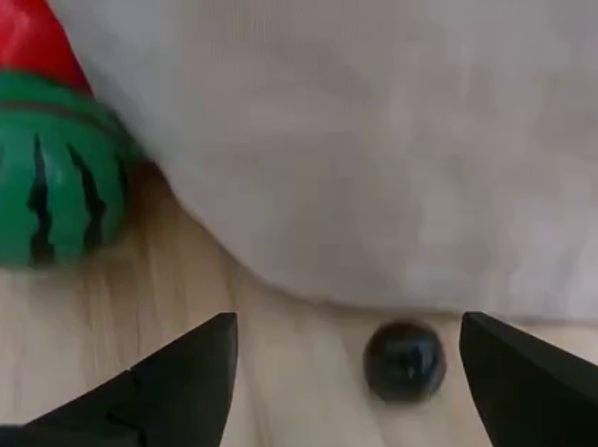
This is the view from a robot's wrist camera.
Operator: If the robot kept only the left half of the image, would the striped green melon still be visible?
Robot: Yes
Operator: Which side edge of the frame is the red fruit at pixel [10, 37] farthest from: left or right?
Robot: Right
